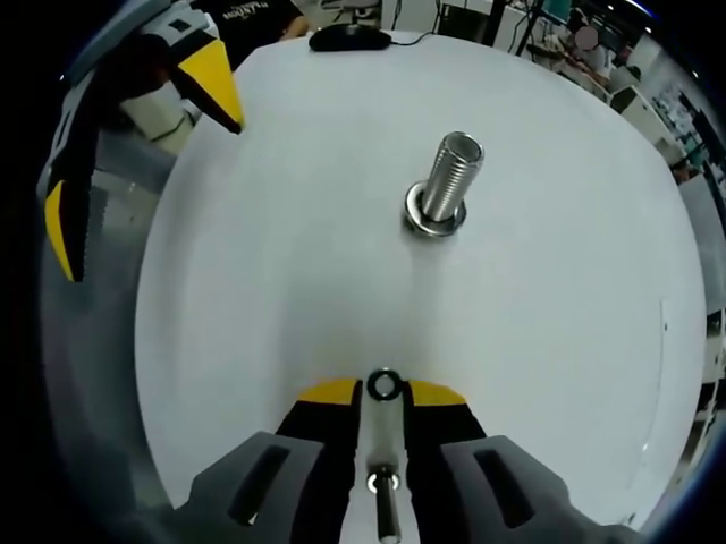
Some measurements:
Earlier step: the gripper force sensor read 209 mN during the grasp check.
> please estimate depth for the spot at pixel <541, 359>
About 12.2 cm from the camera.
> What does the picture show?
A wide-angle view of a robotic workspace shows yellow-tipped grippers over a white table with metal hardware on it.
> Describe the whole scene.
A white table fills most of the view, with a threaded metal post standing in a ring on it and a black computer mouse at the far edge. Yellow-tipped gripper fingers reach in from the bottom, and another gripper is at the upper left. A cluttered room with equipment is visible in the background.
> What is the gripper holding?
The gripper at the bottom is holding a small dark ring between its yellow-tipped fingers.
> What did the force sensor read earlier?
209 mN
> depth from camera for the point @ <383, 385>
The depth is 12.1 cm.
> For this image, is the camera closer to the large bolt @ <449, 170> or not, when compared with the spot at pixel <225, 291>?
Yes.
